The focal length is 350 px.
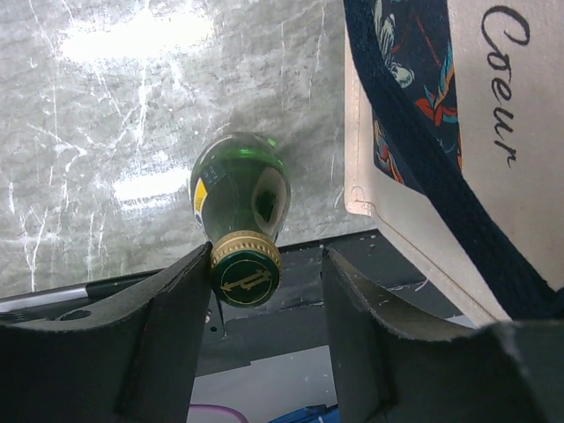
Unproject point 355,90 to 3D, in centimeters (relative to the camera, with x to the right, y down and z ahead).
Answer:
(6.2, -10.3, 28.7)

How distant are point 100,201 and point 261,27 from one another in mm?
197

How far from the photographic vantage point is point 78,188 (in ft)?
0.955

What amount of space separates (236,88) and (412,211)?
168 millimetres

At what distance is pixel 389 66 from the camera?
0.190 meters

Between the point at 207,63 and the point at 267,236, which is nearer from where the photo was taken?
the point at 267,236

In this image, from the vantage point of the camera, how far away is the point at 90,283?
0.323 metres

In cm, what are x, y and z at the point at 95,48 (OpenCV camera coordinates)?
(-13.9, -12.4, 25.7)

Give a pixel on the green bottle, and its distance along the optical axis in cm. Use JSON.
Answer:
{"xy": [240, 189], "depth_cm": 17.7}

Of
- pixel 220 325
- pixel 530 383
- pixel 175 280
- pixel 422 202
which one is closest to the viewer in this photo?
pixel 530 383

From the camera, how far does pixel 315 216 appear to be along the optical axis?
32.5 cm

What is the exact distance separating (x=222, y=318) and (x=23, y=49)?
10.91 inches

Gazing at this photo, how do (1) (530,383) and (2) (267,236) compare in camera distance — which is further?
(2) (267,236)

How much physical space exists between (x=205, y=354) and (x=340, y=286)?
0.300 m

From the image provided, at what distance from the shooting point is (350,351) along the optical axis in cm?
8.9

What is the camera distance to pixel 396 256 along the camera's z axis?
13.60 inches

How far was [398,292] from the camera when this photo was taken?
0.358 meters

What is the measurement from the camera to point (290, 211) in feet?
1.053
